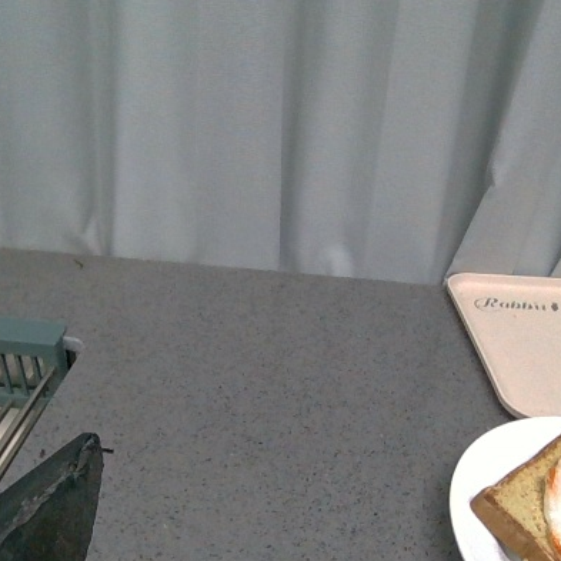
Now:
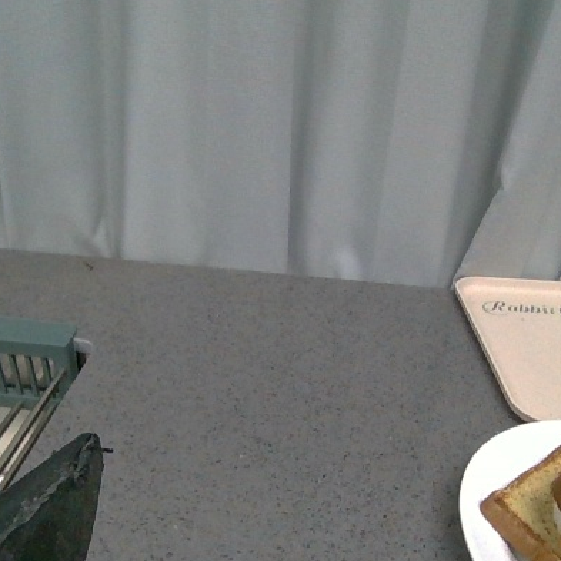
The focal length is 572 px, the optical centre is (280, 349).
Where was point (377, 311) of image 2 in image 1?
[369, 308]
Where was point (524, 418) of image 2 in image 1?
[515, 415]
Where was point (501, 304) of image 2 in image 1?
[493, 301]
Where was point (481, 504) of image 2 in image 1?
[472, 501]
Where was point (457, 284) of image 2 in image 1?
[449, 281]
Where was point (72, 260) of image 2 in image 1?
[62, 258]
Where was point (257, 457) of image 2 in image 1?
[248, 455]
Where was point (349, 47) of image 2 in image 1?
[339, 43]
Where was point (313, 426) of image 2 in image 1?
[304, 423]
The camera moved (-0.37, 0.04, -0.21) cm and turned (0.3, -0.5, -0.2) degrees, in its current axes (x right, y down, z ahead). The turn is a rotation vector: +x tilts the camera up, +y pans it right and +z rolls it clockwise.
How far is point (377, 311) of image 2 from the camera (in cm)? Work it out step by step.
Same point in image 1: (369, 308)
Lens distortion: small
Without the rotation = (369, 308) rotated by (-0.3, 0.5, 0.2) degrees = (374, 311)
Parallax in x = 374 − 377 = -3 px, too small to triangulate
Estimated depth ≈ 65.1 cm
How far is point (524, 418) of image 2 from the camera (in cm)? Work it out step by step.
Same point in image 1: (515, 415)
Lens distortion: small
Without the rotation = (515, 415) rotated by (-0.3, 0.5, 0.2) degrees = (521, 419)
Parallax in x = 521 − 524 = -3 px, too small to triangulate
Estimated depth ≈ 49.3 cm
